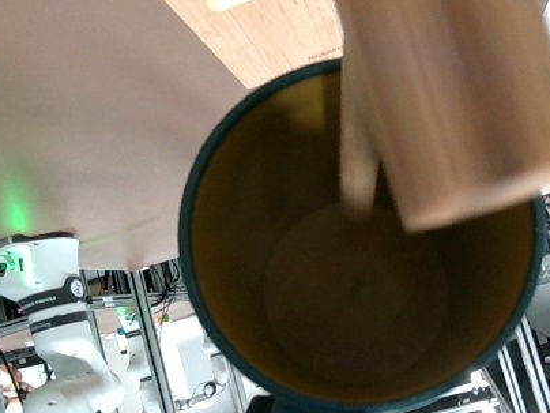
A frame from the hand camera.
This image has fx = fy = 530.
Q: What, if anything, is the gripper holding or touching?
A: It's hard to be sure, but it seems to be holding a blurry, light brown wooden-looking object over the round container.
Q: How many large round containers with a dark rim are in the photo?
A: There is one.
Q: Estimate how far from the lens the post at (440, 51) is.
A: 6.2 centimeters, roughly.
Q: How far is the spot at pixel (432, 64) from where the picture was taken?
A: The camera is 6.2 centimeters from the spot at pixel (432, 64).
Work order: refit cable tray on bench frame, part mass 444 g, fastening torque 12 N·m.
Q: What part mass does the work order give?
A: 444 g
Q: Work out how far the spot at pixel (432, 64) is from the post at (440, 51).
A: Approximately 0.2 centimeters.
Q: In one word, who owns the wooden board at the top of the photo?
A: Unknown
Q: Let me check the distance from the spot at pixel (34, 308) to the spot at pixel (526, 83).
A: That's roughly 119.2 centimeters.
